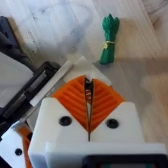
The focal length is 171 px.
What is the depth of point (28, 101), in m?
0.213
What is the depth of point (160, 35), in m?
0.353
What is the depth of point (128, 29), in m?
0.363
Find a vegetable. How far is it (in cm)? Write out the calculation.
Location: (110, 39)
Endpoints: (104, 64), (111, 15)
Apparent span = √((111 − 104)² + (64 − 15)²) = 49 px
Real span ≈ 9.9 cm
Distance = focal length × real span ÷ apparent span = 171 × 9.9 ÷ 49 = 34.5 cm
